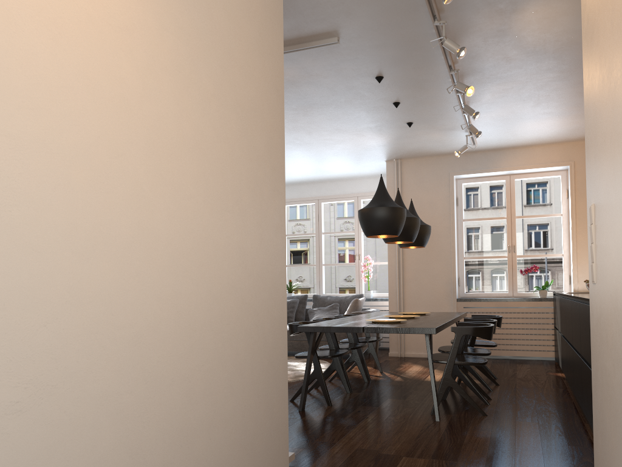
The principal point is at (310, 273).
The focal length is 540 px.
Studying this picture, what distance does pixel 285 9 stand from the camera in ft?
11.5

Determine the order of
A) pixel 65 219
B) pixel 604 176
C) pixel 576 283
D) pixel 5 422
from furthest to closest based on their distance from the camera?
pixel 576 283 > pixel 604 176 > pixel 65 219 > pixel 5 422

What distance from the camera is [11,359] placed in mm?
1218

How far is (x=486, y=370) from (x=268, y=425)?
3.88 m

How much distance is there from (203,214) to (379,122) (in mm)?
4343

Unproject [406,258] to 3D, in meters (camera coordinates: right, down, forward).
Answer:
(1.35, -0.21, 7.56)

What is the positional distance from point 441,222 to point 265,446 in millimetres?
5575

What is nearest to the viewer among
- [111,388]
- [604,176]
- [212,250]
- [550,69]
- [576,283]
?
[111,388]

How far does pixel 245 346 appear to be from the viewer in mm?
2254

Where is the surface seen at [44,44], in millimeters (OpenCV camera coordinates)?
(-656, -566, 1324)

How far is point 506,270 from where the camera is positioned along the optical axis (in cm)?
5481

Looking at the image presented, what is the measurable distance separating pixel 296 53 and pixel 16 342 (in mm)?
3503

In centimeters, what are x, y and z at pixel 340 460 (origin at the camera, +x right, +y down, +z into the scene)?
(17, 106, 305)

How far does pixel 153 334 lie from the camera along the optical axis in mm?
1691

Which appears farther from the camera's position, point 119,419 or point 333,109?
point 333,109

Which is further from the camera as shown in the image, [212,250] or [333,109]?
[333,109]

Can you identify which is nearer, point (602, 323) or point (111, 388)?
point (111, 388)

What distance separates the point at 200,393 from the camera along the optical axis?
6.34 ft

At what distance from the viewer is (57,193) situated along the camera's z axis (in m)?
1.35

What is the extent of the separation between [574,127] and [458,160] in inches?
60.1

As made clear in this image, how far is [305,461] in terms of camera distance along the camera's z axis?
9.97 feet

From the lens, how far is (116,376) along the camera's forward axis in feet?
5.03

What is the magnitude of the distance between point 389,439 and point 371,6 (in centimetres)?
279
